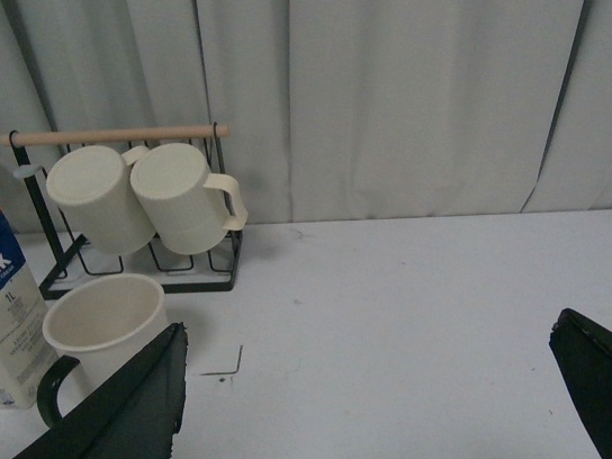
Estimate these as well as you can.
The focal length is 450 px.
The surface at (583, 419) or the surface at (514, 172): which one is nearer the camera? Answer in a sentence.
Between the surface at (583, 419) and the surface at (514, 172), the lens is nearest to the surface at (583, 419).
The surface at (245, 390) or the surface at (323, 131): which one is nearer the camera? Answer in a sentence.
Between the surface at (245, 390) and the surface at (323, 131), the lens is nearest to the surface at (245, 390).
The surface at (525, 234) or the surface at (304, 56): which one is nearer the camera? Answer in a sentence.
Between the surface at (525, 234) and the surface at (304, 56), the lens is nearest to the surface at (304, 56).
